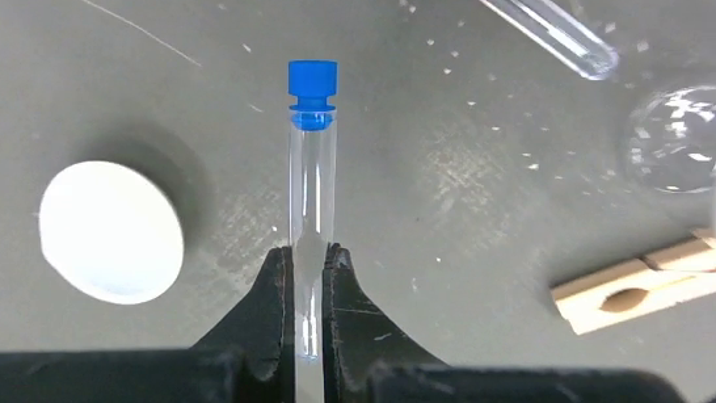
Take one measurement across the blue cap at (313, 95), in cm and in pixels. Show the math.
Physical size ≈ 1.7 cm
Edge pixels: (313, 61), (313, 130)
Size in pixels = 130 − 61 = 69 px
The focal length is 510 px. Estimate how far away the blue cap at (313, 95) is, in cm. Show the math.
Distance from the camera = focal length × physical size ÷ size in pixels = 510 × 1.7 ÷ 69 = 12.6 cm
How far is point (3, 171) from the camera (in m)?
0.243
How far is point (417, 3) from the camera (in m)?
0.193
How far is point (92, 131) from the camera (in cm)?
23.0
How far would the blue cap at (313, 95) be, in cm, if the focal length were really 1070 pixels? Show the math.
Distance from the camera = focal length × physical size ÷ size in pixels = 1070 × 1.7 ÷ 69 = 26.4 cm
